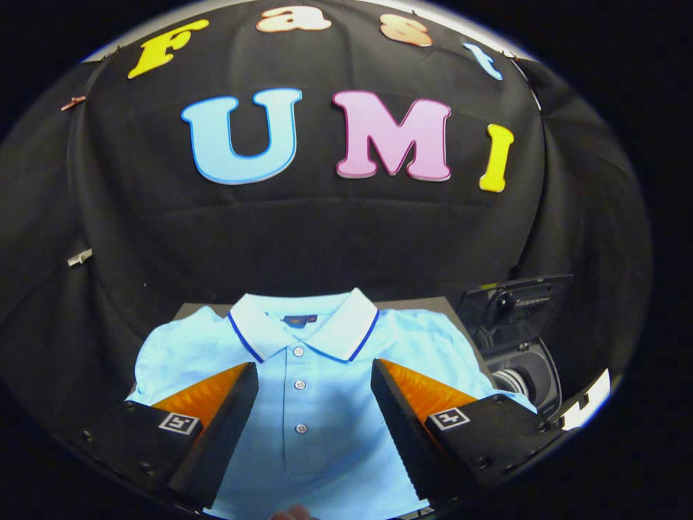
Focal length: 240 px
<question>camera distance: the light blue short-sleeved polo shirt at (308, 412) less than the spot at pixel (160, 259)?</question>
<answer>yes</answer>
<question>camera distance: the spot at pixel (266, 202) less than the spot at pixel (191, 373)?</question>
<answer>no</answer>
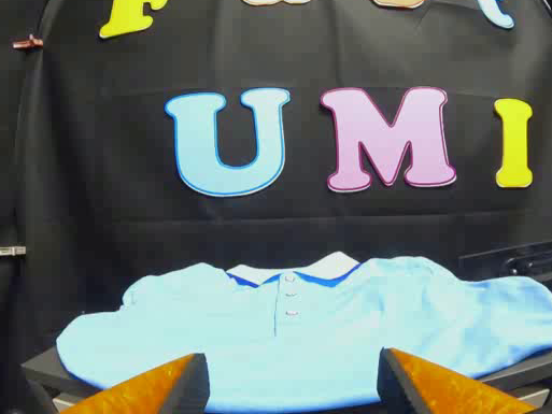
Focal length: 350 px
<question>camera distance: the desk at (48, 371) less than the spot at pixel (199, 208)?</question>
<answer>yes</answer>
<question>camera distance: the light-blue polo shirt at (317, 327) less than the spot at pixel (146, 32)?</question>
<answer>yes</answer>
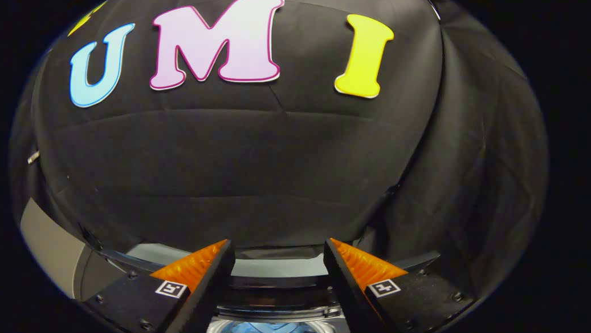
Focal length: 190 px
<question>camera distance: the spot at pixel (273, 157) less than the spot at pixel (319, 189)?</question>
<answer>yes</answer>
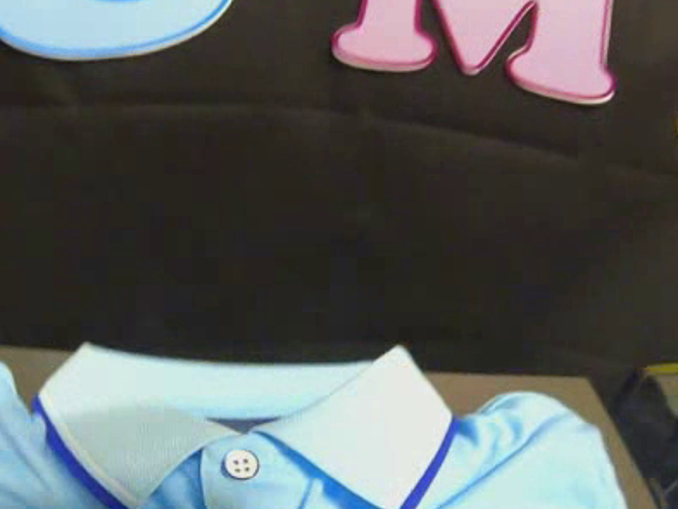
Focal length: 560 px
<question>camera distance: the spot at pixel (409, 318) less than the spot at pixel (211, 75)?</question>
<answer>no</answer>
